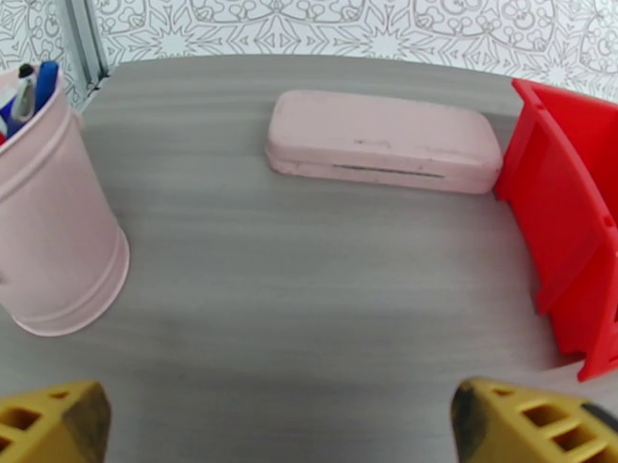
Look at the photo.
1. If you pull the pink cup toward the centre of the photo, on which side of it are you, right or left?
right
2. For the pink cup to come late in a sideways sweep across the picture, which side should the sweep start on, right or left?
right
